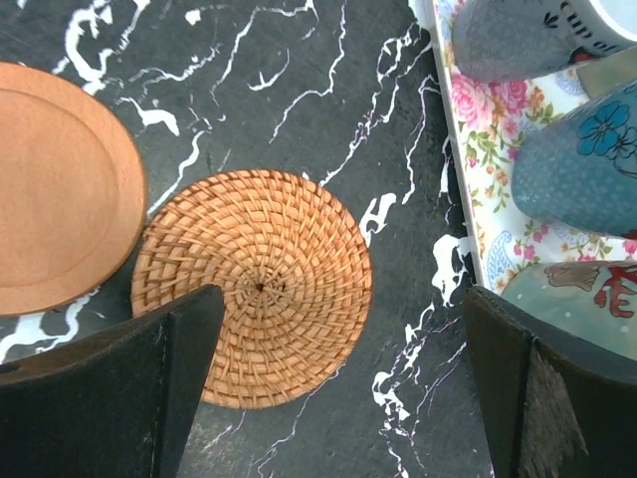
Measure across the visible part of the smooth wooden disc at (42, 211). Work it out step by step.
True size ≈ 8.6 cm
Opposite edges: (42, 72), (42, 309)
Size in pixels = 309 - 72 = 237 px
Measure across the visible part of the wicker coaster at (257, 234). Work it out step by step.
True size ≈ 10.8 cm
Opposite edges: (182, 192), (332, 373)
Size in pixels = √((332 - 182)² + (373 - 192)²) = 235 px
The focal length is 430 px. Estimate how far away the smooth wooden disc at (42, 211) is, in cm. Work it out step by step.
Distance from the camera = focal length × true size / size in pixels = 430 × 8.6 / 237 = 15.6 cm
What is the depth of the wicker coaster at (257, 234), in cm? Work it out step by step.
Distance from the camera = focal length × true size / size in pixels = 430 × 10.8 / 235 = 19.8 cm
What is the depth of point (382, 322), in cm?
22.4
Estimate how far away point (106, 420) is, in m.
0.08
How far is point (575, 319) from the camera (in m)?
0.20
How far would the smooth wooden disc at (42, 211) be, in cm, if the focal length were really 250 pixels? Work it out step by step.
Distance from the camera = focal length × true size / size in pixels = 250 × 8.6 / 237 = 9.1 cm
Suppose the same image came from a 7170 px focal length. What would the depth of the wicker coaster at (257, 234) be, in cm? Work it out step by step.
Distance from the camera = focal length × true size / size in pixels = 7170 × 10.8 / 235 = 329.5 cm
